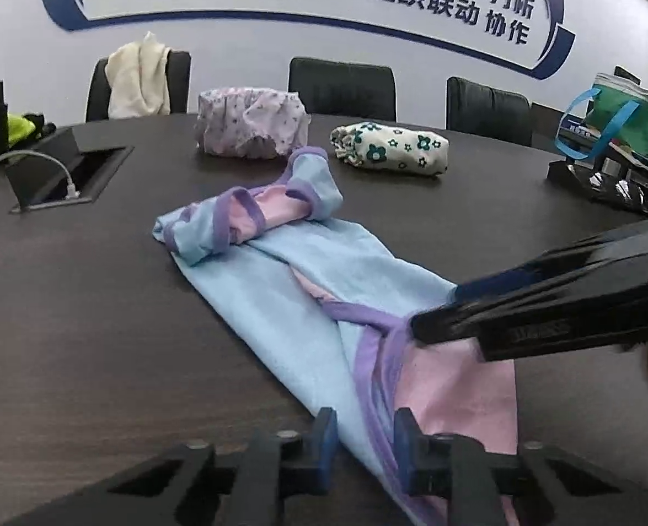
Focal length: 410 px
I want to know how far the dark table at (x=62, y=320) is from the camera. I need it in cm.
Somewhere near 22.5 centimetres.
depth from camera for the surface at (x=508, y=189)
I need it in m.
About 0.644 metres.
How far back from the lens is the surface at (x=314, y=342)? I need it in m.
Around 0.215 metres.
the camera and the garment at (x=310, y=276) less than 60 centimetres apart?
yes
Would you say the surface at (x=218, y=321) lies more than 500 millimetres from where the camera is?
no
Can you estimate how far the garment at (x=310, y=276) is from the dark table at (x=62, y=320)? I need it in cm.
~16.8 centimetres
